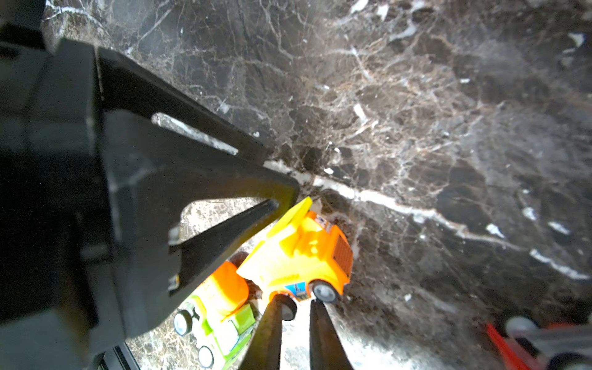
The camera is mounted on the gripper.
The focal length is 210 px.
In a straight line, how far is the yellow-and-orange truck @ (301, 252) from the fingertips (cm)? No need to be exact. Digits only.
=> 3
